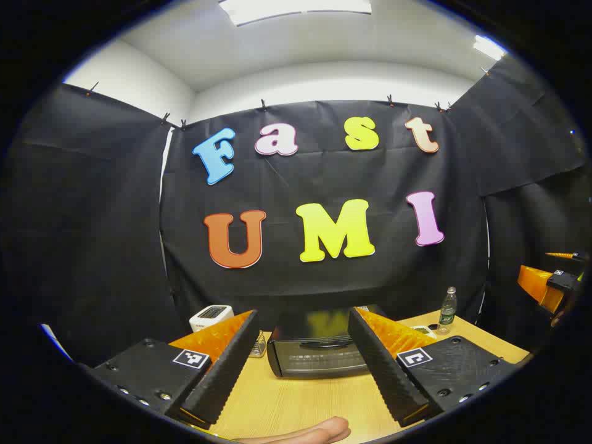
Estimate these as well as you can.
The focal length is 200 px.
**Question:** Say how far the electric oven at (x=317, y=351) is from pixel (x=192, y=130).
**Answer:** About 52.9 inches.

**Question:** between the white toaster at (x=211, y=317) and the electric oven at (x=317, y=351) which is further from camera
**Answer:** The white toaster.

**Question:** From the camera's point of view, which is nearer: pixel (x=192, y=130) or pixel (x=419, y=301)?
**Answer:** Pixel (x=419, y=301).

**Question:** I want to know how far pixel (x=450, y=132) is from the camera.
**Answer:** About 30.6 inches.

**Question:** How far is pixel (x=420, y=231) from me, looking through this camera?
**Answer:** About 30.5 inches.

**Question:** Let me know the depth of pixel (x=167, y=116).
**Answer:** About 34.0 inches.

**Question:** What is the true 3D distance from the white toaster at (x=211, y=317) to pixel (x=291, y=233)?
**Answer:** About 20.5 inches.

